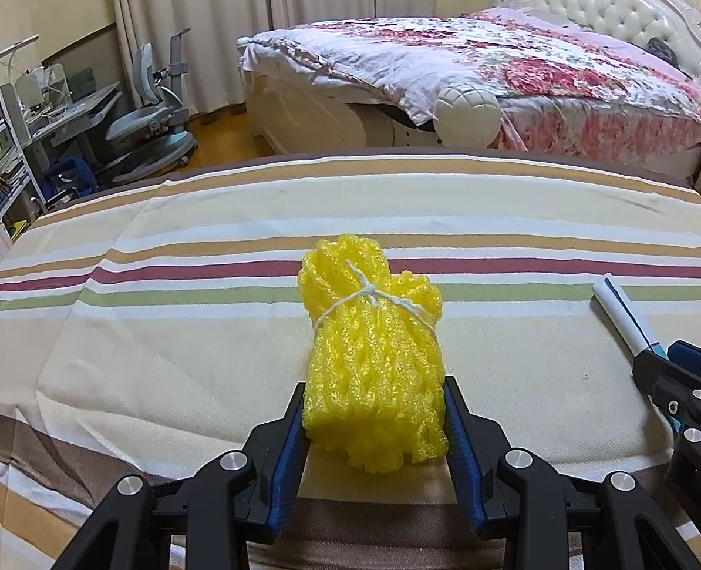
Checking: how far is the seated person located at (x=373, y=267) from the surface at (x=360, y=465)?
seated person not visible
the surface at (x=590, y=459) or the surface at (x=180, y=231) nearer to camera
the surface at (x=590, y=459)
Along the viewing direction, how far away is the bed located at (x=488, y=67)?
about 482mm
Give a pixel on the striped tablecloth, and its distance along the optical axis in millimeters.
(x=194, y=355), 156mm
Estimate depth: the surface at (x=459, y=177).
about 245mm
Distance from the desk chair located at (x=153, y=126) to the surface at (x=607, y=403)?
about 2159mm
